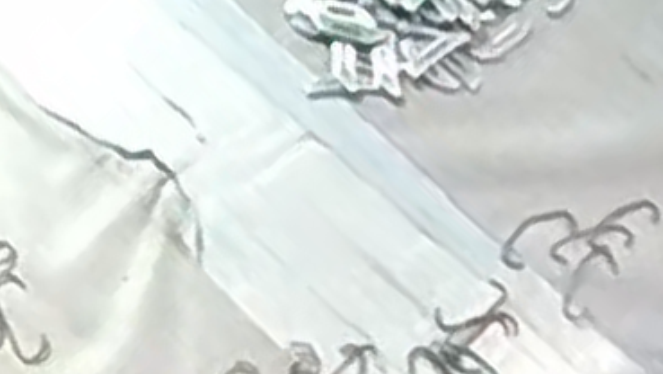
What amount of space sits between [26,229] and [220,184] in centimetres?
8.9

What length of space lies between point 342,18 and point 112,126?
120 millimetres

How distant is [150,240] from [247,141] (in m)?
0.065

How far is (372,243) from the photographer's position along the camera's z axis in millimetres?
583

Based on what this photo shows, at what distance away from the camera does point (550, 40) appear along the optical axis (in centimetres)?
63.3

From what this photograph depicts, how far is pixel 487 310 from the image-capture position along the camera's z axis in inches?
22.21

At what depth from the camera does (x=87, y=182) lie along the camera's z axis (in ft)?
1.972

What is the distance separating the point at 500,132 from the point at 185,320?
16.9 centimetres

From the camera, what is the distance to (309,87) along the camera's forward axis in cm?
62.1

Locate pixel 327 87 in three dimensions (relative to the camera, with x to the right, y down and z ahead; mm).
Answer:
(-2, -46, 620)

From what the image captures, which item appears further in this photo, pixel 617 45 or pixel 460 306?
pixel 617 45

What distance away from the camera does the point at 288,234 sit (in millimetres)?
585

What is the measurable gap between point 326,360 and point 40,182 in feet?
0.515

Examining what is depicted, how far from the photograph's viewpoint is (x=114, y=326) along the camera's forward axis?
0.565 metres

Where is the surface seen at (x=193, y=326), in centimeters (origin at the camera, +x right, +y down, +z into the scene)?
(-5.9, 6.0, 56.4)

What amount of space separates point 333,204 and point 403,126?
0.165ft

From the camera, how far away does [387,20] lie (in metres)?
0.634

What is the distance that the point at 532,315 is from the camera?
1.848 feet

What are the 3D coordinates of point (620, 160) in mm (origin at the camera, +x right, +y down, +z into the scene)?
(129, -11, 601)
